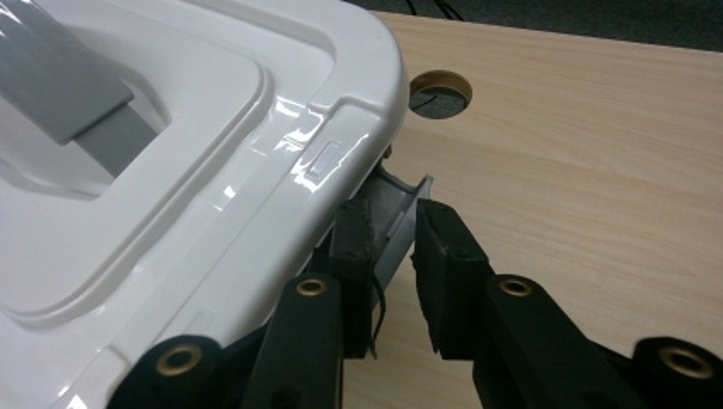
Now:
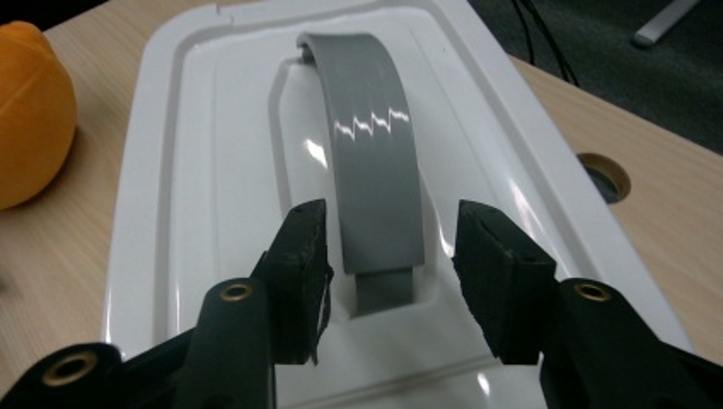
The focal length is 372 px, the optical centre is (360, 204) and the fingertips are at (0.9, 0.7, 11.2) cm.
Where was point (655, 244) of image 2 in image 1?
[506, 138]
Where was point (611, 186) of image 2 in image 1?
[461, 98]
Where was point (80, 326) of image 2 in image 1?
out of view
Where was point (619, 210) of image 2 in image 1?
[464, 116]
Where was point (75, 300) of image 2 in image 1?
out of view
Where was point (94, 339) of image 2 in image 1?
out of view
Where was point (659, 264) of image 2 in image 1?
[513, 156]
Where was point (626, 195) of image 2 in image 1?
[470, 100]
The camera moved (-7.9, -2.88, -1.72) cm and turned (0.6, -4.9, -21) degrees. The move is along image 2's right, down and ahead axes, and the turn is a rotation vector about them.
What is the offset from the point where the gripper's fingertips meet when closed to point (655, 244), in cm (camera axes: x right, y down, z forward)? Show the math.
Same point in image 1: (506, 138)
Lens distortion: small
Without the rotation = (506, 138) rotated by (-0.6, 4.9, 21) degrees = (557, 204)
Shift in x = 557 - 655 = -98 px
Pixels from centre = 557 - 360 = 197 px
Depth = (focal length * move right - pixels from centre * move ahead) / shift = (372 * (-7.9) - 197 * (-1.72)) / (-98) = (-2938.8 - (-338.84)) / (-98) = -2599.96 / (-98) = 26.5 cm
Right of the camera: about 21.2 cm
Down from the camera: about 2.9 cm
Offset = (right, down, depth) - fingertips = (21.2, 2.9, 26.5) - (0.9, 0.7, 11.2) = (20.3, 2.2, 15.3) cm
Is that point where the fingertips would close? no
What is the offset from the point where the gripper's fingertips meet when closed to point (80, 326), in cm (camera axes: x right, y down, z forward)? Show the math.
Same point in image 1: out of view, so can't triangulate
Estimated depth: about 24.6 cm
Right of the camera: about -18.7 cm
Down from the camera: about 8.2 cm
Offset = (right, down, depth) - fingertips = (-18.7, 8.2, 24.6) - (0.9, 0.7, 11.2) = (-19.6, 7.5, 13.4) cm
Is that point where the fingertips would close? no
